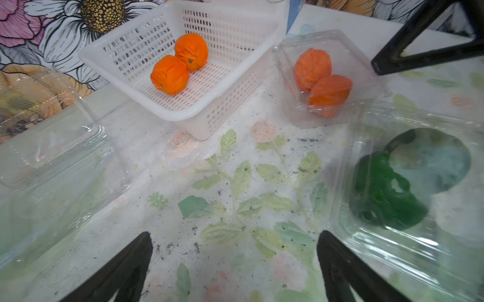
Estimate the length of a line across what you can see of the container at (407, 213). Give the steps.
Real span ≈ 22.4 cm
Edge pixels: (407, 108), (407, 274)
Span in pixels = 274 - 108 = 166 px
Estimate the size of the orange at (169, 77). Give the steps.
Real span ≈ 7.0 cm
Edge pixels: (163, 91), (178, 58)
Span in pixels = √((178 - 163)² + (91 - 58)²) = 36 px
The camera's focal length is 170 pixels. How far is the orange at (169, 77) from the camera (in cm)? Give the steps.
Depth = focal length · real span / span in pixels = 170 · 7.0 / 36 = 33.1 cm
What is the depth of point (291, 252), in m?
0.20
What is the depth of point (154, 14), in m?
0.40
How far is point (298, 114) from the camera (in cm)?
29.6
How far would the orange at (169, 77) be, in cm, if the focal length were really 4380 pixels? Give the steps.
Depth = focal length · real span / span in pixels = 4380 · 7.0 / 36 = 851.7 cm
